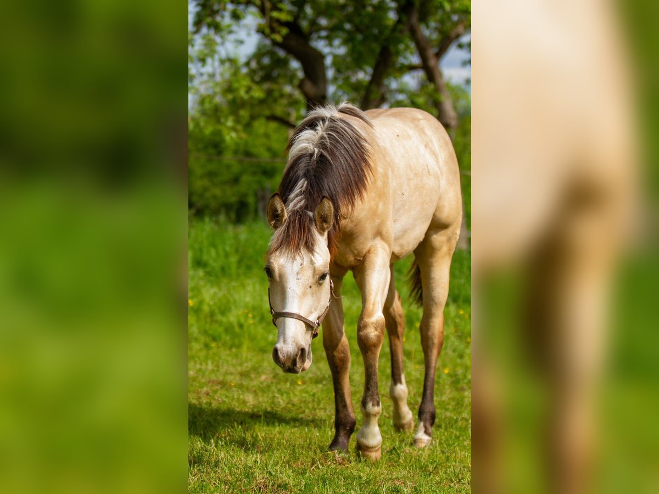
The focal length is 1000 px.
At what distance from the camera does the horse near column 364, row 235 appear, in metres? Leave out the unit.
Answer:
3.59
